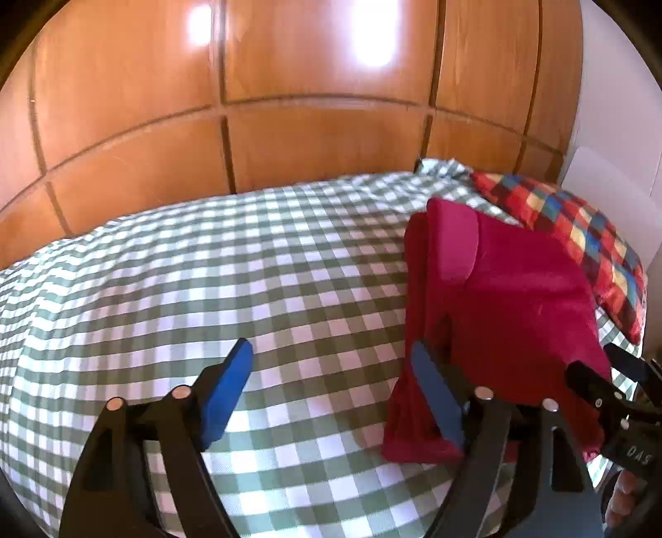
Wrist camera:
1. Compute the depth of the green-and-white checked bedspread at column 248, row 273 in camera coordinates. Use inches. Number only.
9.3
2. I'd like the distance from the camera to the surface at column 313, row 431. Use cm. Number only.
14.1
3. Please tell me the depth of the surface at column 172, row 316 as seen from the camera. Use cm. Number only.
19.2
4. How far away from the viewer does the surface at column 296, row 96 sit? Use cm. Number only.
33.3
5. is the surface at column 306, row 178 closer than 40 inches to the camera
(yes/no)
yes
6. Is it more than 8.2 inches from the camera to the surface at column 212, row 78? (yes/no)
yes
